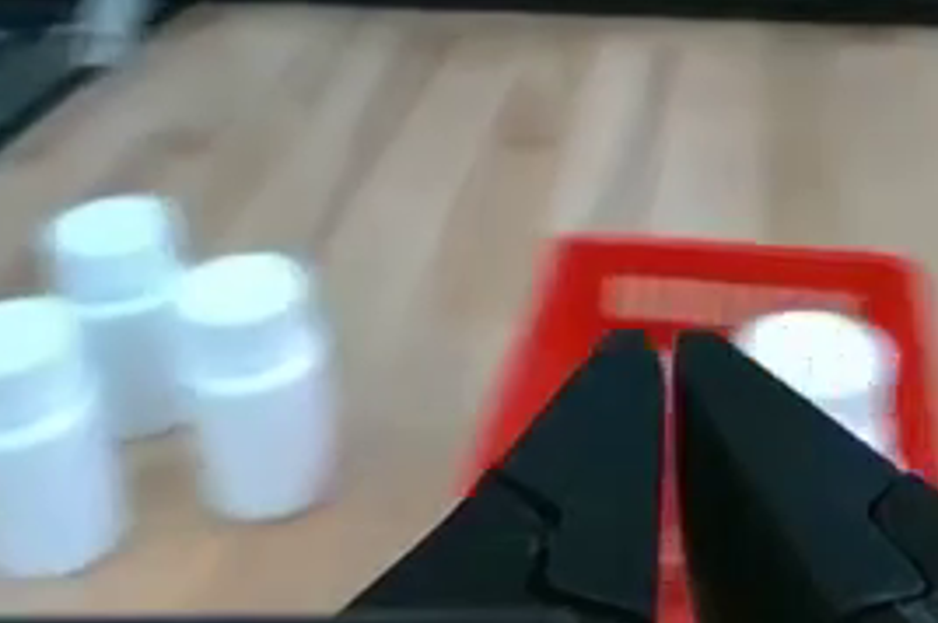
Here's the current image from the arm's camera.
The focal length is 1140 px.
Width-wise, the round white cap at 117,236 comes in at 0.038 meters.
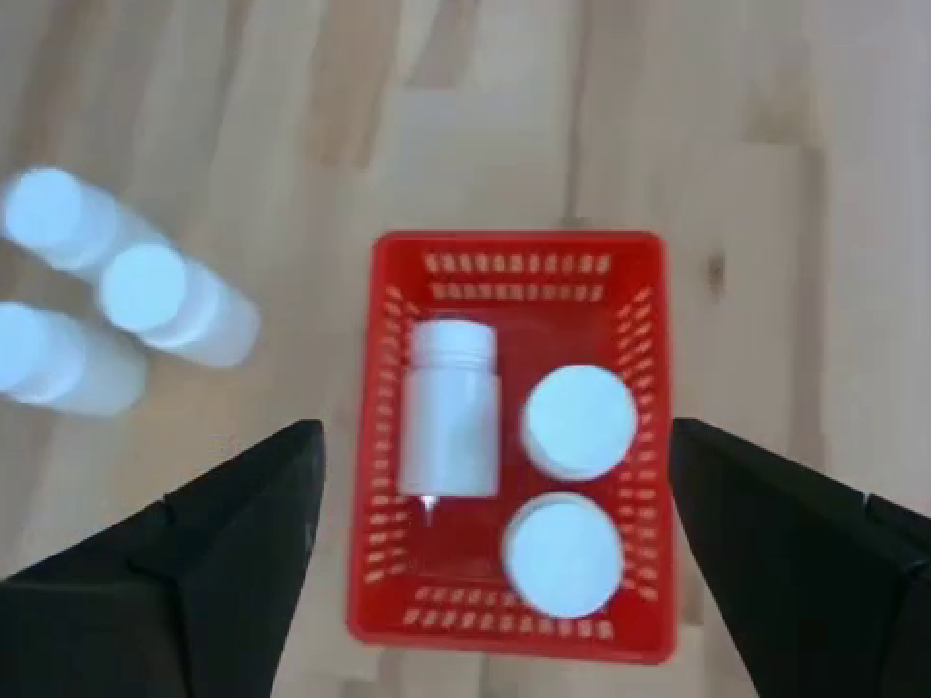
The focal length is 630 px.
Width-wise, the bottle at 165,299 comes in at 0.037 meters.
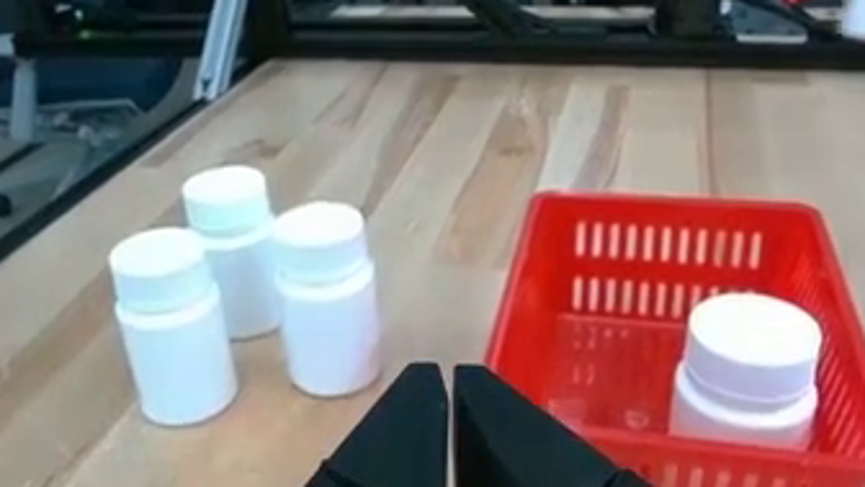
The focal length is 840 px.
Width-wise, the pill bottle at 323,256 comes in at 0.037 meters.
